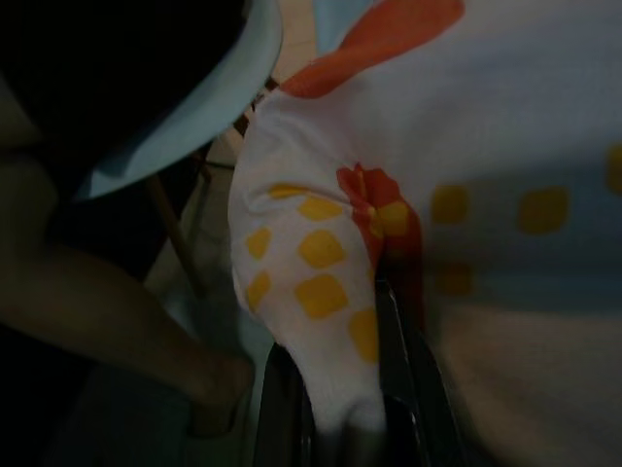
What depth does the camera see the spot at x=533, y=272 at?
The depth is 3.0 inches.
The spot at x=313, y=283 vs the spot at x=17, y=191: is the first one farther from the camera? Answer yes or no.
No.
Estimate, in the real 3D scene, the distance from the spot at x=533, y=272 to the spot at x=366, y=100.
Just about 2.2 inches.
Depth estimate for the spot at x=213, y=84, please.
The spot at x=213, y=84 sits about 19.1 inches away.
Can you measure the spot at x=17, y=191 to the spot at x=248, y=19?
Roughly 13.6 inches in a straight line.
